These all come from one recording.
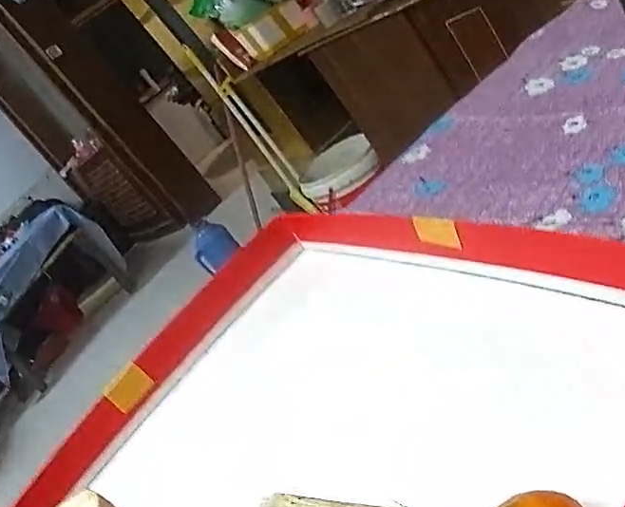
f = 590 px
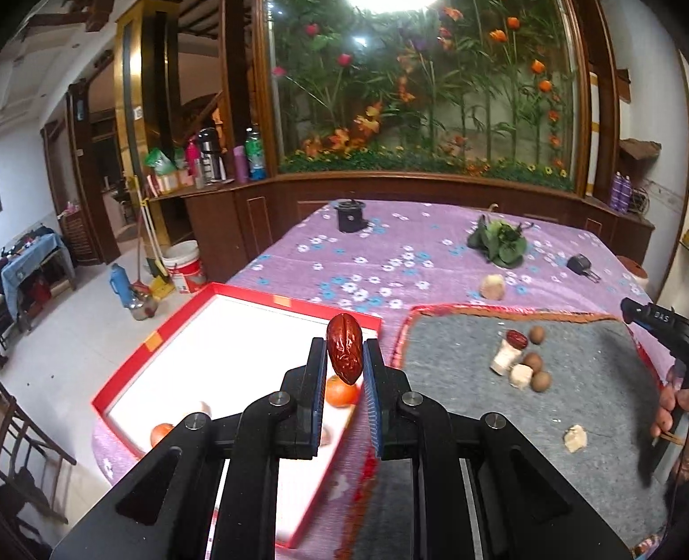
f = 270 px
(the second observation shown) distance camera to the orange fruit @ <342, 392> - 23 cm.
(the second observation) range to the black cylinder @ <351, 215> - 61 cm.
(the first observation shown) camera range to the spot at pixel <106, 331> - 333 cm.
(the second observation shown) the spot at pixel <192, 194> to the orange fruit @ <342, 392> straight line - 171 cm.
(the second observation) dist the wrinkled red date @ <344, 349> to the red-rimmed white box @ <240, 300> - 31 cm.
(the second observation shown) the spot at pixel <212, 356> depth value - 30 cm.
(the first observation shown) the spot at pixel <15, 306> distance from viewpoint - 341 cm.
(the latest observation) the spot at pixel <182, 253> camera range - 179 cm.
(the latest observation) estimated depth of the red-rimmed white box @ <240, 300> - 39 cm.
